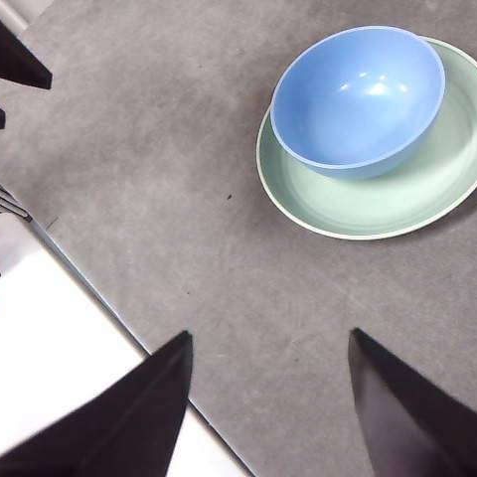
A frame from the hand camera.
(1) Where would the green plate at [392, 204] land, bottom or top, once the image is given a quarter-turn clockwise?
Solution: bottom
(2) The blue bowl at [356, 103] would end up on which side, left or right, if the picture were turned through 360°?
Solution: right
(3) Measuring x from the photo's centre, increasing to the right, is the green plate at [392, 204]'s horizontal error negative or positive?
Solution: positive
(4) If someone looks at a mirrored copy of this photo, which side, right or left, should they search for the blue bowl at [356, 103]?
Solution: left
